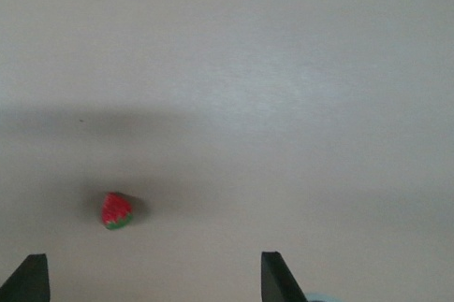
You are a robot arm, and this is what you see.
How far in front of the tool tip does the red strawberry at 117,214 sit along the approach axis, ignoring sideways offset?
20.5 centimetres.

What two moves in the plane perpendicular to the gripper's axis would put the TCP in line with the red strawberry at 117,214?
5.1 centimetres left, 5.4 centimetres down.

